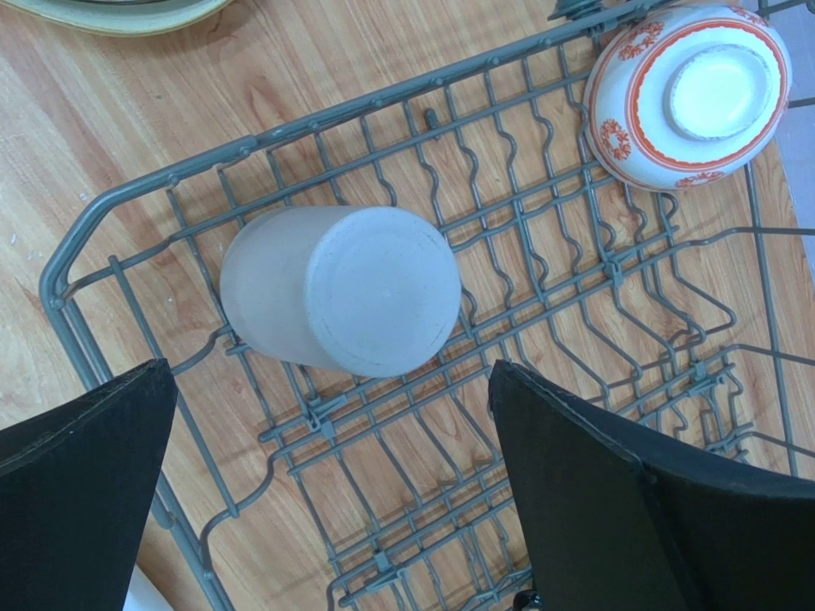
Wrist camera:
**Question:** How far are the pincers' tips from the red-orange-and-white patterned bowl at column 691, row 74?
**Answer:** 27.9 centimeters

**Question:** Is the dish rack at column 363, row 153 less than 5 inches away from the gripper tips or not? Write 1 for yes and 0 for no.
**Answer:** 0

